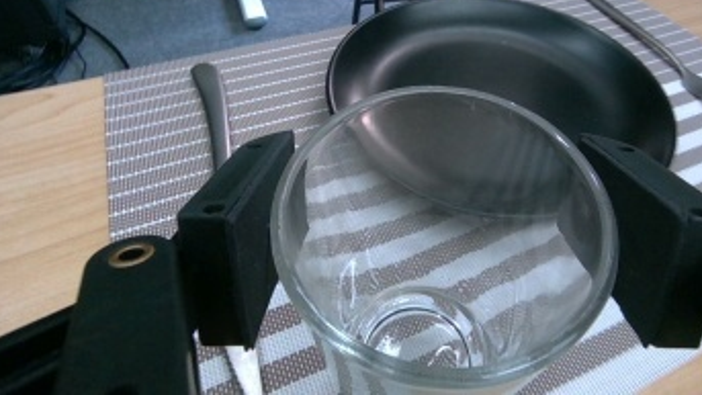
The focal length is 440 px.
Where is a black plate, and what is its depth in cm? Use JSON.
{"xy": [496, 46], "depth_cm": 32.2}
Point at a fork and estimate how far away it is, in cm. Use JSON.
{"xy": [698, 84], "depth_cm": 32.2}
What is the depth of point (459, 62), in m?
0.31
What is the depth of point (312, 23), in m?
1.36
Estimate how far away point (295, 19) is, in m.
1.37
